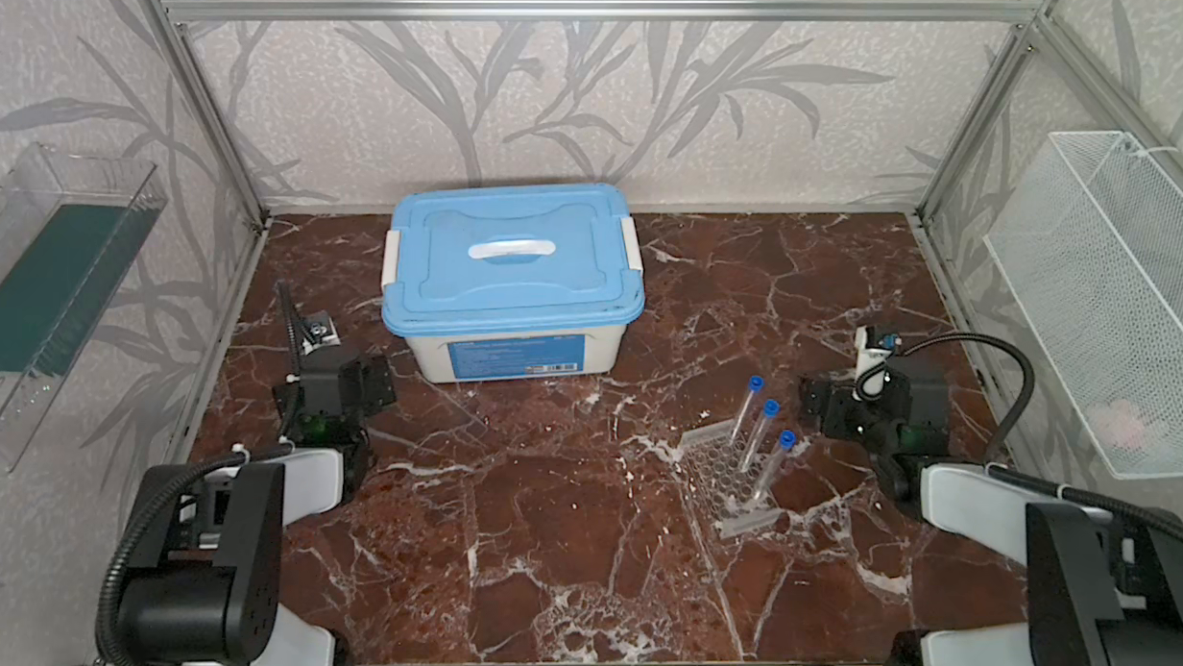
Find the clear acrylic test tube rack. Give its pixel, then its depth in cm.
(742, 502), 90.0 cm
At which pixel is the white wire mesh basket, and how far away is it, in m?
(1166, 323), 0.647 m
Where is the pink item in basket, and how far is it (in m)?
(1121, 422), 0.740 m
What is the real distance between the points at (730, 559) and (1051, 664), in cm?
43.1
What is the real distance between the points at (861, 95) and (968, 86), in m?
0.161
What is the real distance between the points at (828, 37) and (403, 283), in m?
0.706
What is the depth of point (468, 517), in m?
0.895
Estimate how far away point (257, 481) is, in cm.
48.8
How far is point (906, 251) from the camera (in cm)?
119.4
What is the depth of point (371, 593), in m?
0.834
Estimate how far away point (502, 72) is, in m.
1.080
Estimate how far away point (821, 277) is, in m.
1.151
